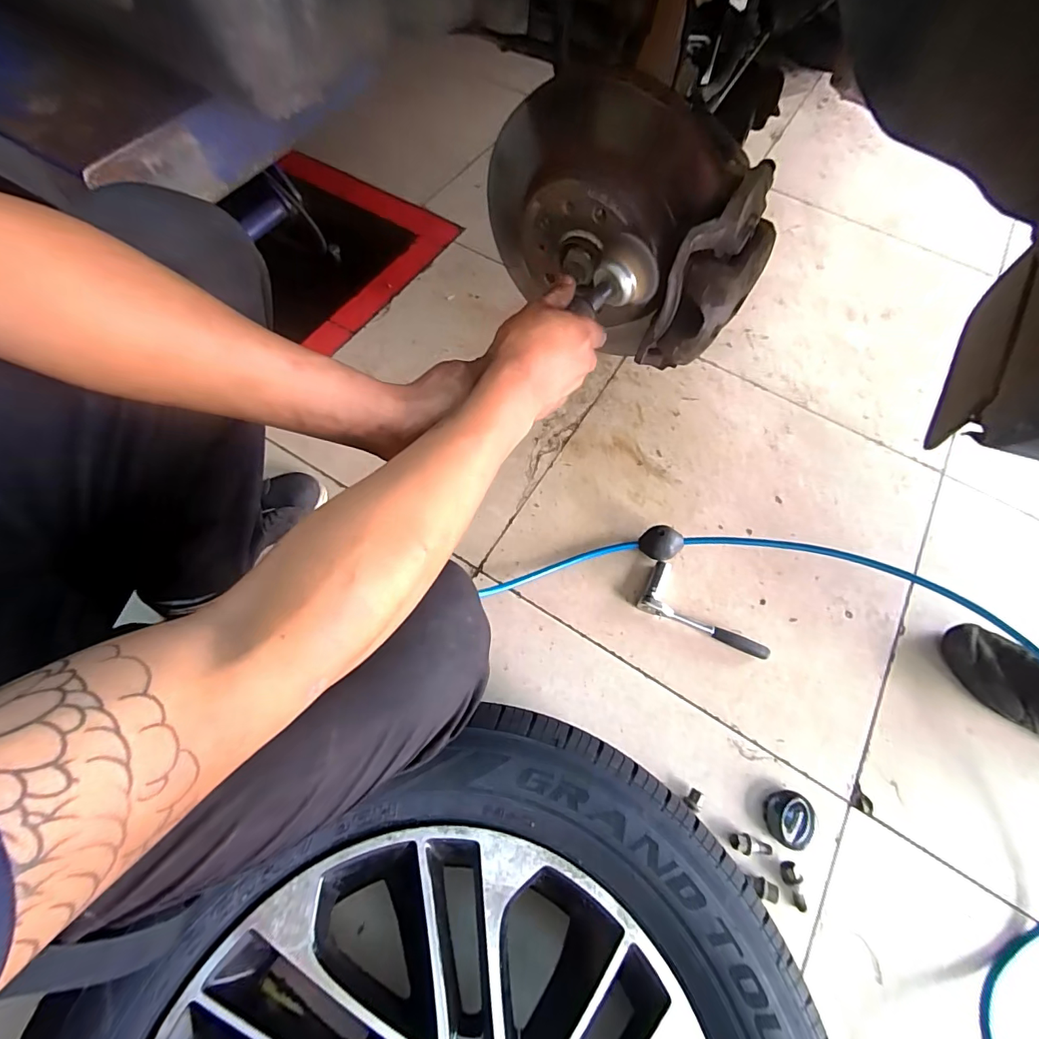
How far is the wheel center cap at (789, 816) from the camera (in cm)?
59.7
